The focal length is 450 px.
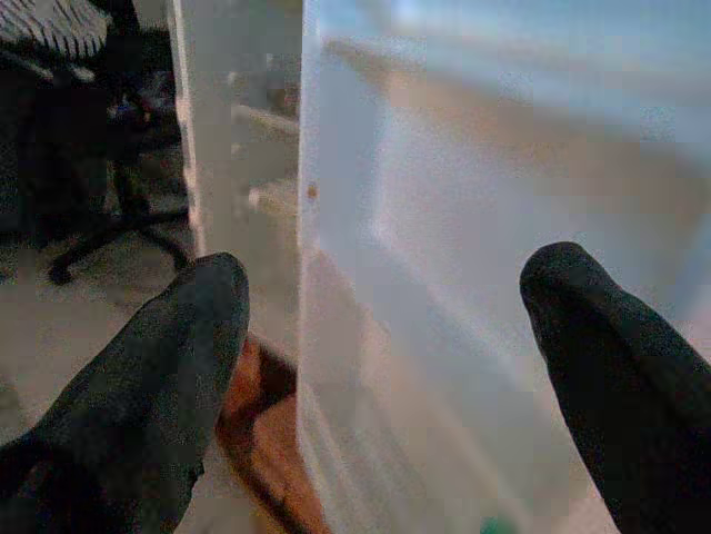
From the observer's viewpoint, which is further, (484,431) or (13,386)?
(13,386)

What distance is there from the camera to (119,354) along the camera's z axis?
0.211 feet

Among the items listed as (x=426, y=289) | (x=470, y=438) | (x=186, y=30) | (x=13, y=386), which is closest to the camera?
(x=470, y=438)

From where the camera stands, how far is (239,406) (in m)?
0.933

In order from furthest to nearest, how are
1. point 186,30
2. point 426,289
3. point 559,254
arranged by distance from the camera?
point 186,30, point 426,289, point 559,254

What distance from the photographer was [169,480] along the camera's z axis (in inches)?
2.58

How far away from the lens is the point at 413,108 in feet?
1.208

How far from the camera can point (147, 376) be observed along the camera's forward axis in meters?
0.062

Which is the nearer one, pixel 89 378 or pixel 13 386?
pixel 89 378

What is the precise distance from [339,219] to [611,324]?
1.273ft

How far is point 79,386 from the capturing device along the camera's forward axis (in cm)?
6.0

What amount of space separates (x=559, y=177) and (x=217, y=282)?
0.212 m

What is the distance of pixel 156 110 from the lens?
4.026 ft

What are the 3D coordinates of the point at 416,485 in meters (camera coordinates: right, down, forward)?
(0.068, 0.244, 0.487)

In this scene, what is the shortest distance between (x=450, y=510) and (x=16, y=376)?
1.049 metres

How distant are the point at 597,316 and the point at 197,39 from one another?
77.6 cm

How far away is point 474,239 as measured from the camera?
322mm

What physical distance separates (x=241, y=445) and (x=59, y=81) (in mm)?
954

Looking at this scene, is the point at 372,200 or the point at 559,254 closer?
the point at 559,254

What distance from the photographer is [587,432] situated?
0.255 ft

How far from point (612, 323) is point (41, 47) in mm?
1386

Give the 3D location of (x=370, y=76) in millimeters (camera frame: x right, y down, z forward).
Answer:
(14, -160, 382)

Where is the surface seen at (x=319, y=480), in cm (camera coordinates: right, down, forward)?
(-4.2, 26.3, 54.0)
